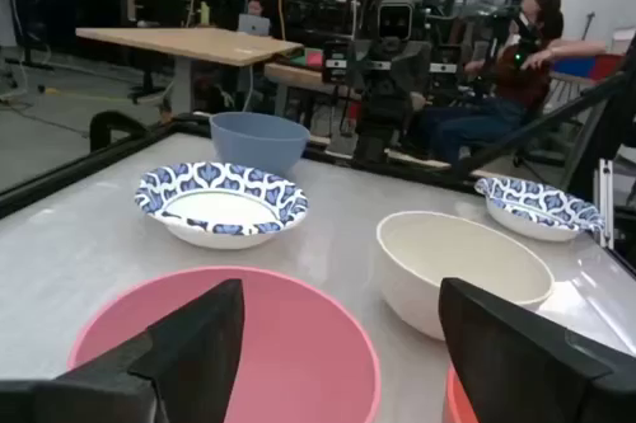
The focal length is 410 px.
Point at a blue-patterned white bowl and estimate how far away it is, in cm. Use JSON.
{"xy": [225, 205], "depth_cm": 52.5}
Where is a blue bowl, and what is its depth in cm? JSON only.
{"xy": [258, 140], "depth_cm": 56.7}
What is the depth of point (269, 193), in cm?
53.2
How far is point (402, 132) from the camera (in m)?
0.738
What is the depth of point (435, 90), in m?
0.560
